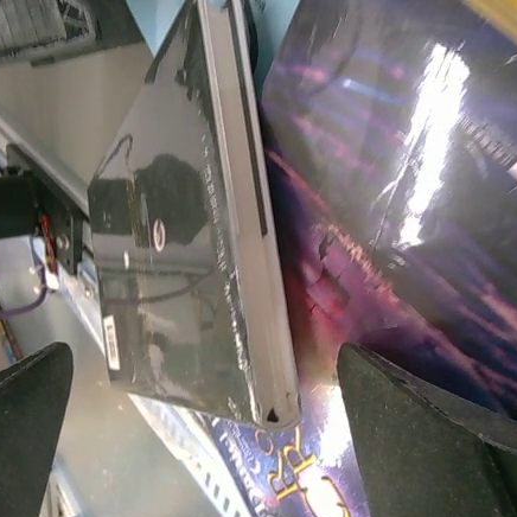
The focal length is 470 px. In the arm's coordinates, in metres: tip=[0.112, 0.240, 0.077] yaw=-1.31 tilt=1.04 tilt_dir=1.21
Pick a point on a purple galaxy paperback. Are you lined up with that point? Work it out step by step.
Purple galaxy paperback: pixel (432, 154)
Where the gripper would land if it went straight down: (237, 341)
Offset right in the image ~ 0.046 m
Offset up in the image ~ 0.063 m
Image right, in the arm's axes = (cos(yaw), sin(yaw)) = (cos(-1.31), sin(-1.31)) = (0.258, -0.966)
Image up, in the arm's axes = (-sin(yaw), cos(yaw)) = (0.966, 0.258)
Move = offset right * image right + offset up * image up = 0.046 * (0.258, -0.966) + 0.063 * (0.966, 0.258) = (0.073, -0.028) m
Goal = tip + move = (0.112, 0.240) + (0.073, -0.028) = (0.185, 0.212) m
Length of the move = sqrt(0.073**2 + (-0.028)**2) = 0.078 m
Lined up (within 0.02 m)? 0.078 >= 0.02, so no
